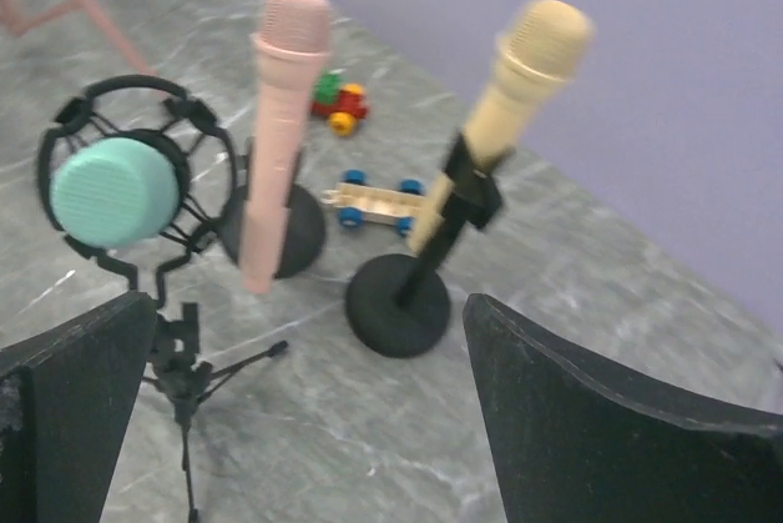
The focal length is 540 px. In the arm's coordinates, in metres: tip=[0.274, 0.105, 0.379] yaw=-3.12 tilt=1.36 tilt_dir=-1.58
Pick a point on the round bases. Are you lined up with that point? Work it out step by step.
Round bases: at (390, 310)
Where the gripper would land, going straight down: (274, 453)
Gap right in the picture ≈ 0.110 m
Gap up in the picture ≈ 0.134 m
Picture right, in the arm's axes = (cos(yaw), sin(yaw)) = (cos(-3.12), sin(-3.12)) = (-1.000, -0.022)
Picture up, in the arm's axes = (-sin(yaw), cos(yaw)) = (0.022, -1.000)
Move = gap right × picture right + gap up × picture up = 0.110 × (-1.000, -0.022) + 0.134 × (0.022, -1.000) = (-0.107, -0.136) m
Goal = tip + move = (0.274, 0.105) + (-0.107, -0.136) = (0.167, -0.031) m
Distance to move = √((-0.107)² + (-0.136)²) = 0.173 m
Lined up (within 0.02 m)? 0.173 ≥ 0.02, so no
